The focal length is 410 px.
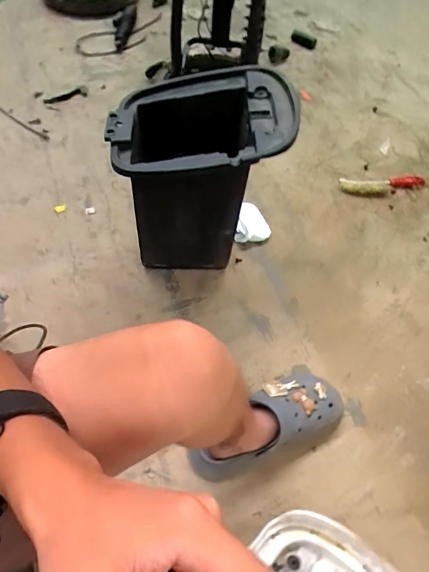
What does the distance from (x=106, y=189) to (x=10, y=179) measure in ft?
0.746

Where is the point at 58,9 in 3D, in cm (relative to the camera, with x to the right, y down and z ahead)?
(-42.0, -74.2, 109.3)

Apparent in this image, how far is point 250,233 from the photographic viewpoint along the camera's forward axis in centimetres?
90.1

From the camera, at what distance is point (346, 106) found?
4.034ft

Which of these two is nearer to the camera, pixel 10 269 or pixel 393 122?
pixel 10 269

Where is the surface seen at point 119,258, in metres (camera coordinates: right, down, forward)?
(-0.200, -0.058, 0.861)

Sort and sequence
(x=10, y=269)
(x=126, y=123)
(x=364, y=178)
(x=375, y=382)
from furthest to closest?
(x=364, y=178) → (x=10, y=269) → (x=375, y=382) → (x=126, y=123)

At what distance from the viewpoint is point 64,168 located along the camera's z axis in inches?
38.29

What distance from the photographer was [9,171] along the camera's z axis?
3.192ft

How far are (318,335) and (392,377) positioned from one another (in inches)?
6.15

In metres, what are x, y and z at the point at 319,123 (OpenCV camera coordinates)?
(0.300, -0.464, 1.164)

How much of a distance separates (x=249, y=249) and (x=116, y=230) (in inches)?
11.87

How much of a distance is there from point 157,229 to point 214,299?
18.8cm

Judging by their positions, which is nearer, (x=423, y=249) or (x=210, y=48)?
(x=423, y=249)

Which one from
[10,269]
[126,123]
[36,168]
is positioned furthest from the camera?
[36,168]

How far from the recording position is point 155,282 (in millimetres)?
840

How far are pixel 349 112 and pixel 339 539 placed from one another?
3.617ft

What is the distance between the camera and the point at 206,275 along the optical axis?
0.875 meters

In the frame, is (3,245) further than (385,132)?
No

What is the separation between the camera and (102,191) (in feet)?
3.155

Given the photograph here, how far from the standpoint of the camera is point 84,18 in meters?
1.089

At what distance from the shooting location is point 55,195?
3.204 feet

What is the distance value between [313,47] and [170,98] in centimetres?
95.5
